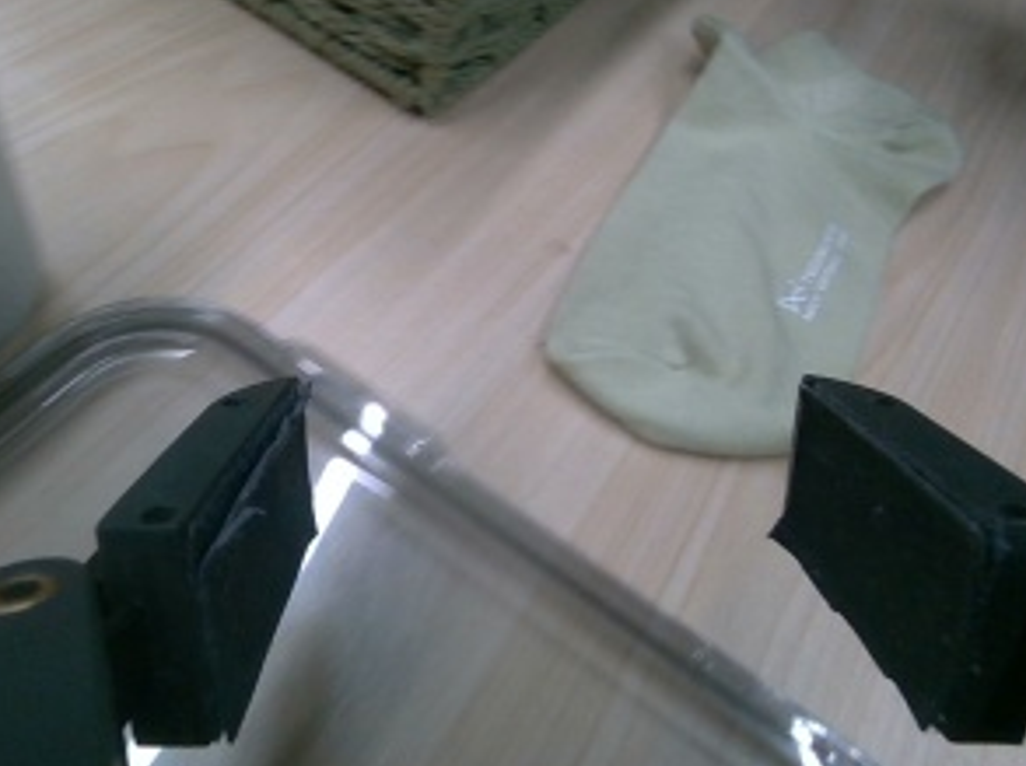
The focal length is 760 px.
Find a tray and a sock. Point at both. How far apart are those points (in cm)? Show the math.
Tray: at (520, 536), depth ≈ 15.4 cm
Sock: at (740, 271), depth ≈ 20.7 cm
Gap across the image ≈ 8.8 cm
Depth gap = 20.7 - 15.4 = 5.3 cm
Distance = √(gap across the image² + depth gap²) = √(8.8² + 5.3²) = 10.3 cm
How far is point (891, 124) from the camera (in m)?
0.26
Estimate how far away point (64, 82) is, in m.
0.19
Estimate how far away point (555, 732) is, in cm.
13.7
